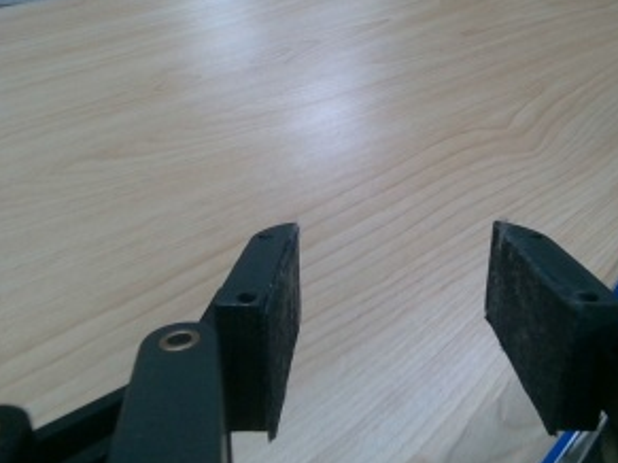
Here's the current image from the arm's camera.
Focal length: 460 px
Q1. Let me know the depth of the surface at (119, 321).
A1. 19.9 centimetres

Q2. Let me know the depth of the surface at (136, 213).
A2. 24.0 centimetres

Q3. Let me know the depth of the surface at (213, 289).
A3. 20.8 centimetres

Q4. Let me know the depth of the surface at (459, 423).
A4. 16.5 centimetres

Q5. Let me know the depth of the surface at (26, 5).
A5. 40.7 centimetres

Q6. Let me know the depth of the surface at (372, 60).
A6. 34.2 centimetres

